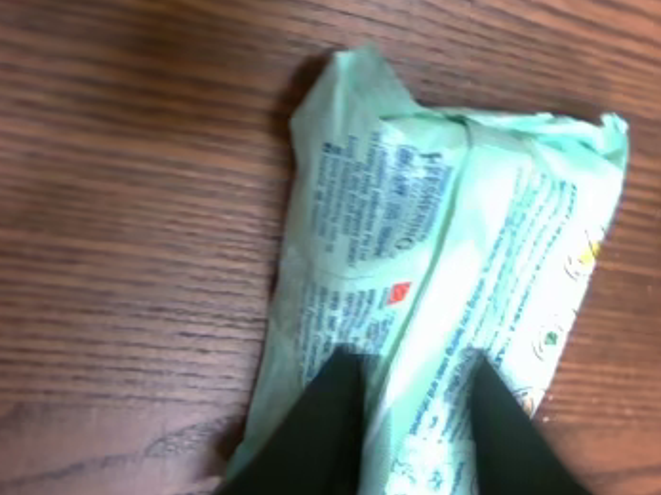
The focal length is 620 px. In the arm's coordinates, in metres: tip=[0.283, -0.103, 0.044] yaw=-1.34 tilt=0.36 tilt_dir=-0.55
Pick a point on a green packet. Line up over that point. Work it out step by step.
Green packet: at (450, 214)
Where the gripper would land: (405, 376)
Gap right in the image ~ 0.008 m
Gap up in the image ~ 0.024 m
Image right, in the arm's axes = (cos(yaw), sin(yaw)) = (cos(-1.34), sin(-1.34)) = (0.229, -0.973)
Image up, in the arm's axes = (-sin(yaw), cos(yaw)) = (0.973, 0.229)
Move = gap right * image right + gap up * image up = 0.008 * (0.229, -0.973) + 0.024 * (0.973, 0.229) = (0.025, -0.002) m
Target = tip + move = (0.283, -0.103) + (0.025, -0.002) = (0.308, -0.105) m
Length of the move = sqrt(0.025**2 + (-0.002)**2) = 0.025 m
Already lined up (within 0.02 m)? 0.025 >= 0.02, so no
